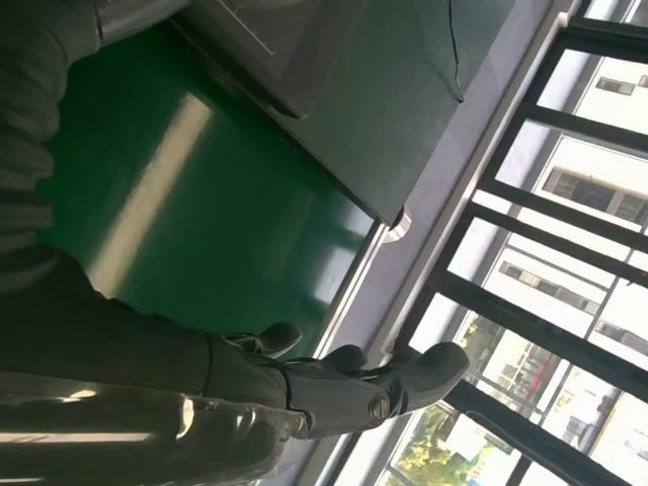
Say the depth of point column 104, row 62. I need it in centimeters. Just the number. 26.1
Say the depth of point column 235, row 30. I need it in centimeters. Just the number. 23.7
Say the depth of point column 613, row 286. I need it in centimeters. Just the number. 197.1
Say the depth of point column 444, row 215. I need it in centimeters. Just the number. 199.0
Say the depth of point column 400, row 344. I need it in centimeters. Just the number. 204.7
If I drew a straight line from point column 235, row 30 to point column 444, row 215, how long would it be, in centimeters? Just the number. 185.6
